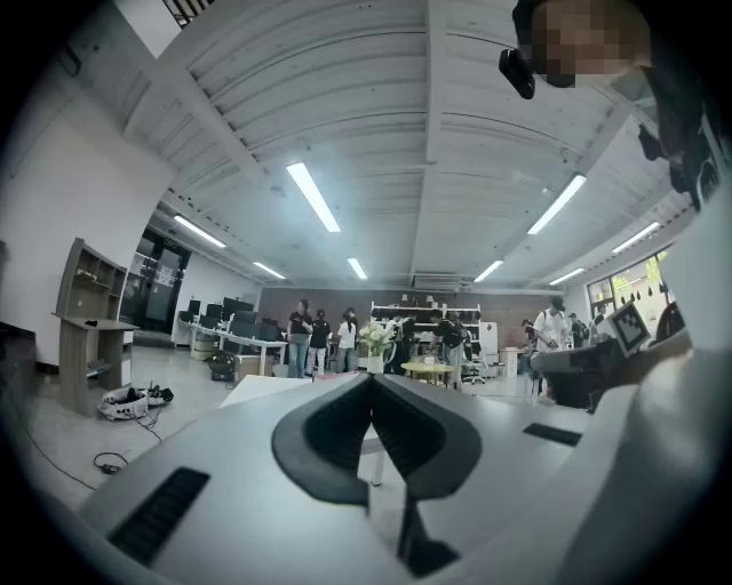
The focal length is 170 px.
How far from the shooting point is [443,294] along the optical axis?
188.26 inches

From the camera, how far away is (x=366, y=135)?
1414 mm

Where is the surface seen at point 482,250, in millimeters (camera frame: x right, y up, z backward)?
(2536, 914, -3402)

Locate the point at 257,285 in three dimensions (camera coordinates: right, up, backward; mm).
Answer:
(-3618, 216, -5116)

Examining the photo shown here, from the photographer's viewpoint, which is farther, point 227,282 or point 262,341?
point 227,282

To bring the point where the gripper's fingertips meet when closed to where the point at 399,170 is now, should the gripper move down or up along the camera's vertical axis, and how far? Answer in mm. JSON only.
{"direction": "up", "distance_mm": 1524}

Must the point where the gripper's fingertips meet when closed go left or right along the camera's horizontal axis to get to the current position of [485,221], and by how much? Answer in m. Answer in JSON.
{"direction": "right", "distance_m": 1.975}

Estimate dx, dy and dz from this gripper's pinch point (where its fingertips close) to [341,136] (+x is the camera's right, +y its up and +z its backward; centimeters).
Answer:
(-28.7, 167.0, -131.9)

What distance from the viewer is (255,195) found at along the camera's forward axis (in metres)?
2.214

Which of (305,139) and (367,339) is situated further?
(305,139)

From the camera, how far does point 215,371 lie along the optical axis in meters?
2.049

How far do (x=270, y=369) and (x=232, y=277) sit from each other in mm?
3787

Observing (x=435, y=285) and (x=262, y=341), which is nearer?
(x=262, y=341)

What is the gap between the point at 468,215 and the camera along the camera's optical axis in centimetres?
242.8

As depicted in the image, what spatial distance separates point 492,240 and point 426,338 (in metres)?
2.836

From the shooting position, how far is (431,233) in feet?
9.958

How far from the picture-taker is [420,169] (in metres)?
1.784

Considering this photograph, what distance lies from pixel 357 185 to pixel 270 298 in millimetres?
4624

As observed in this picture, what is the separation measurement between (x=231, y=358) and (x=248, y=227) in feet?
8.360

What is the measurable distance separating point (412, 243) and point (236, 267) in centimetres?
490.6

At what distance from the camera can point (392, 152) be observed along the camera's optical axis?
1.596 meters

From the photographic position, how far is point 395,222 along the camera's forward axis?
2.833 m

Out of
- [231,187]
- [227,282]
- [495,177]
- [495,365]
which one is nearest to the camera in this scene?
[495,177]

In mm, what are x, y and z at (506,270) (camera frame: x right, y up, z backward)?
(3799, 593, -4020)

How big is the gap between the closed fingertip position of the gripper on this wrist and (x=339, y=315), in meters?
4.950

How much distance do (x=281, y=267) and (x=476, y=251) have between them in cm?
529.6

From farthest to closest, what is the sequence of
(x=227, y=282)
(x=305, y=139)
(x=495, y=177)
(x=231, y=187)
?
(x=227, y=282) > (x=231, y=187) > (x=495, y=177) > (x=305, y=139)
